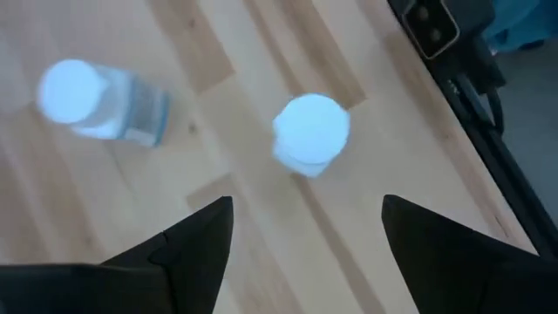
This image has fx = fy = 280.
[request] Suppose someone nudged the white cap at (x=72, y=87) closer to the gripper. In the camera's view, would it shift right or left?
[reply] right
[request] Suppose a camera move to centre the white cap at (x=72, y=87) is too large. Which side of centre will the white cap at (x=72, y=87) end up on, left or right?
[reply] right
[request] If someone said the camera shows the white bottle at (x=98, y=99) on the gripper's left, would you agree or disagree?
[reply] agree
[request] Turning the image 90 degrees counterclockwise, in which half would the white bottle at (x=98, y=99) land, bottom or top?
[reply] bottom
